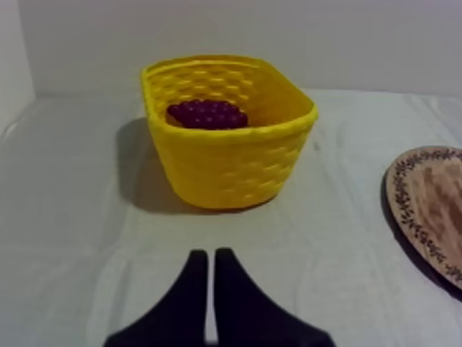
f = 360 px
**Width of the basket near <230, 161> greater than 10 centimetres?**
Yes

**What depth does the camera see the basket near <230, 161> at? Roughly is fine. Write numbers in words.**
Thirty-six centimetres

